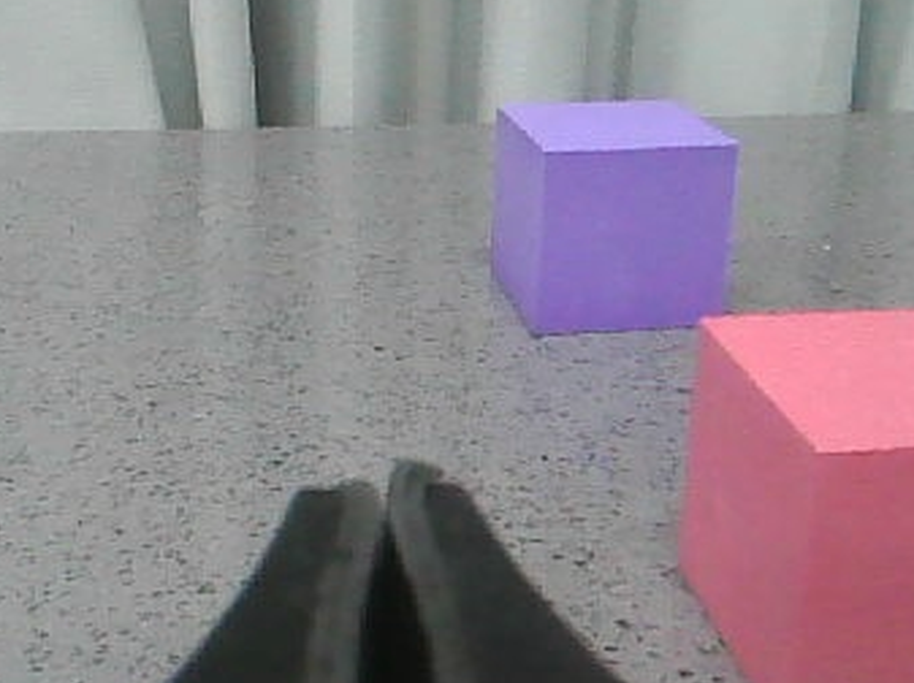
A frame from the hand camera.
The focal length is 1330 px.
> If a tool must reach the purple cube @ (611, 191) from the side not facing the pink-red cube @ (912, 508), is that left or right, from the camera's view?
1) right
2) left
2)
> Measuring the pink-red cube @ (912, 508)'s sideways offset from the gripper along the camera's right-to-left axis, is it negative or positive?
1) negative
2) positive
1)
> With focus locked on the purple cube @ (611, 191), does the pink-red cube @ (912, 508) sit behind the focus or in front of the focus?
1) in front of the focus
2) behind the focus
1)
